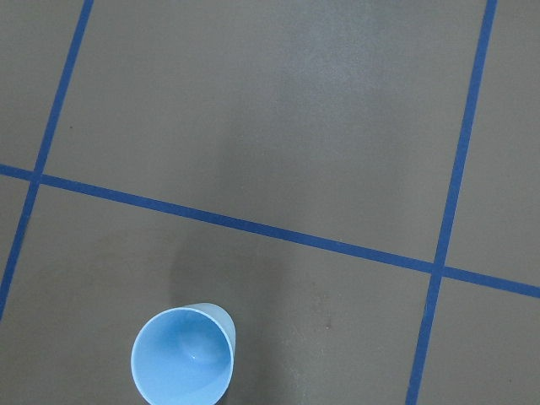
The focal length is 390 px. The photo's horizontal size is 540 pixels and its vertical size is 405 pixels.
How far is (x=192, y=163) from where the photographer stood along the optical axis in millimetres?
384

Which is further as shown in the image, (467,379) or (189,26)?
(189,26)

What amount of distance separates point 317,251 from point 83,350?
0.245 m

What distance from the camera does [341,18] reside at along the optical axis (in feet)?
1.276

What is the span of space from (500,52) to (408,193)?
16.6cm

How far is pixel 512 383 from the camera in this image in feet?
1.162

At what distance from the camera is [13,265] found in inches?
15.12

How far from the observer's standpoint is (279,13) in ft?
1.287

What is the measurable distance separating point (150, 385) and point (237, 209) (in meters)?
0.167

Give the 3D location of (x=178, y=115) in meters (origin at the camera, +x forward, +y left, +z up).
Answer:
(0.389, 0.092, 0.086)

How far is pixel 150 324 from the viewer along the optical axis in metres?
0.296

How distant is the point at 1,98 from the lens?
399mm

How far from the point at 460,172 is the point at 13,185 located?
0.441 meters

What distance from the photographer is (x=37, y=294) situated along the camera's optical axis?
1.249ft

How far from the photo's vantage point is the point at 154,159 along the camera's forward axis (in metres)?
0.386

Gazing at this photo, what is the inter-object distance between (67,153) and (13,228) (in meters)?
0.092

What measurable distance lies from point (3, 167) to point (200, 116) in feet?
0.678

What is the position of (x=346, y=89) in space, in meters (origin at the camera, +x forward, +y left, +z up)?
(0.383, -0.075, 0.110)

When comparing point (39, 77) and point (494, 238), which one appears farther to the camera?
point (39, 77)

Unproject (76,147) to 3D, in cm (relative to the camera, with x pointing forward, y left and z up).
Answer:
(39.1, 19.5, 5.4)
